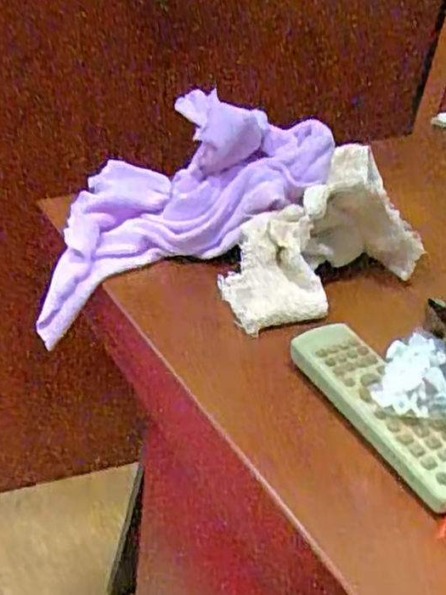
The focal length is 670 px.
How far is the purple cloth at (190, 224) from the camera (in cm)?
48.0
